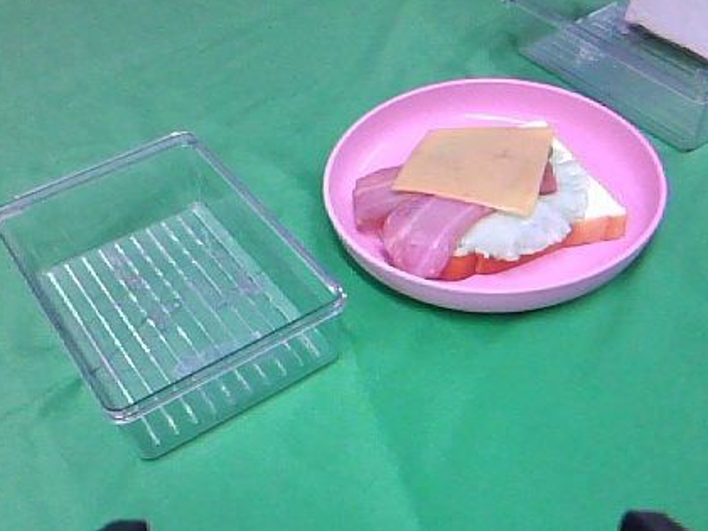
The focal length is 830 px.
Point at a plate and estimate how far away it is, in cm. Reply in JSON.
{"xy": [381, 139], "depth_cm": 56.9}
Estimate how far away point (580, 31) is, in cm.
59.8
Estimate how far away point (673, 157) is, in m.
0.570
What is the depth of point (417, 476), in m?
0.415
